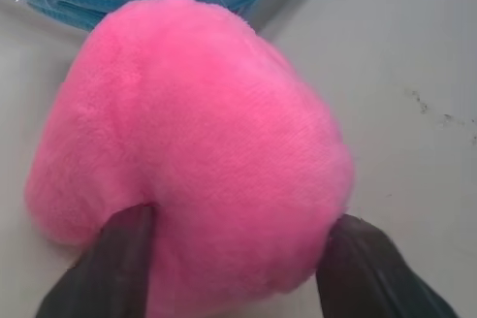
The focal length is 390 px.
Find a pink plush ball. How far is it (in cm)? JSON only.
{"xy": [180, 112], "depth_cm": 8.4}
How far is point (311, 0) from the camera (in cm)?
19.0
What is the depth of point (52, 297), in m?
0.067
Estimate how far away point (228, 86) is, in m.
0.082
